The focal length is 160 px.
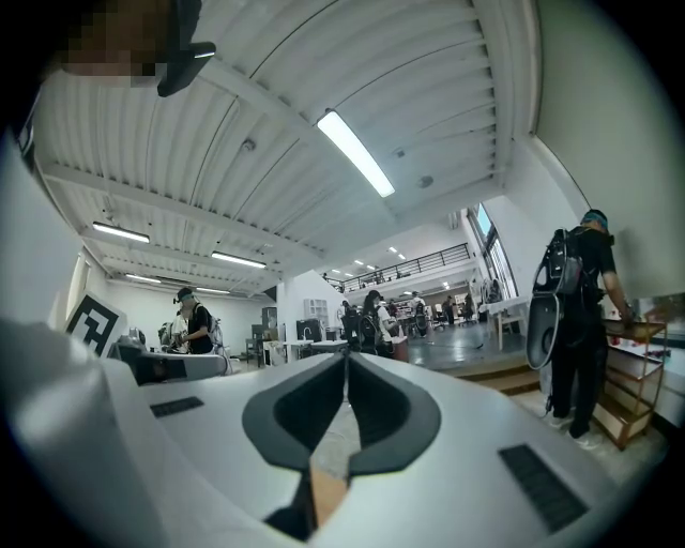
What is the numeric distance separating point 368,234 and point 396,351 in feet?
7.076

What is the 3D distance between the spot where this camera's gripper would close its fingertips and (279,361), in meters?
4.703

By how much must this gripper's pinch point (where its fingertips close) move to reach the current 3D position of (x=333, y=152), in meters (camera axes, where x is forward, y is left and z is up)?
(1.417, 0.132, 1.394)

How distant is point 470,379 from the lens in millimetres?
1535

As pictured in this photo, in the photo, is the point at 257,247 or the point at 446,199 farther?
the point at 257,247

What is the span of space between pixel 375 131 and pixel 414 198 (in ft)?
4.441

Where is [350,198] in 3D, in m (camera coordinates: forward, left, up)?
(2.269, -0.066, 1.134)

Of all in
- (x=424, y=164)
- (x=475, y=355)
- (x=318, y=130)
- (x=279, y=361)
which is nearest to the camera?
(x=318, y=130)

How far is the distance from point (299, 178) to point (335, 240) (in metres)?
1.708

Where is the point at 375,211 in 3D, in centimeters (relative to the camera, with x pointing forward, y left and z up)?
(262.1, -49.3, 108.0)

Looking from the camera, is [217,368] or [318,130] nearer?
[217,368]

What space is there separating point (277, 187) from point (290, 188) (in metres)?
0.169

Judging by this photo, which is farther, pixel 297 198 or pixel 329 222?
pixel 329 222

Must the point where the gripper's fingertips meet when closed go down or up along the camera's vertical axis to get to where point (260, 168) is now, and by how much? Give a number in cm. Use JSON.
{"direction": "up", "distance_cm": 128.1}

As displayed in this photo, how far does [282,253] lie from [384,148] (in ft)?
9.694

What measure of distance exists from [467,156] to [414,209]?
1.184 m

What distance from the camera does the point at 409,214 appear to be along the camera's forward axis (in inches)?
104.34

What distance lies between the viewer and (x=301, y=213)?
96.14 inches

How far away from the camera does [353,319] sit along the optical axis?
385.8 centimetres

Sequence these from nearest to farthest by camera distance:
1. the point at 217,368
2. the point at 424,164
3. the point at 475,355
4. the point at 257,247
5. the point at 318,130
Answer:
the point at 217,368, the point at 318,130, the point at 424,164, the point at 475,355, the point at 257,247

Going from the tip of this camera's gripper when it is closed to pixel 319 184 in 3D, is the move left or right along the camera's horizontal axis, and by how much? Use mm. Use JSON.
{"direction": "left", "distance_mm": 341}

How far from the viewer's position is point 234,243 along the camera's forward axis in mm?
2906

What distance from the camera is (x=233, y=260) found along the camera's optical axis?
2.908 m

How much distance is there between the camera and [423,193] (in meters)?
2.246

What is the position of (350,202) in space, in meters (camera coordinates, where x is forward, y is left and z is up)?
(2.355, -0.068, 1.105)

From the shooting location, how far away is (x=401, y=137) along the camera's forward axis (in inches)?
54.32

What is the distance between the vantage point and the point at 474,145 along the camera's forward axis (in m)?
1.356
